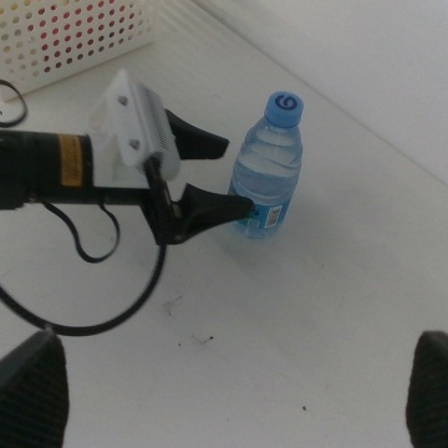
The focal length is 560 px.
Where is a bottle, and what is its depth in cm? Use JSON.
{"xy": [271, 151], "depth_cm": 49.7}
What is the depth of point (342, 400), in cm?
50.0
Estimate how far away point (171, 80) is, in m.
0.736
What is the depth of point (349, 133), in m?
0.718
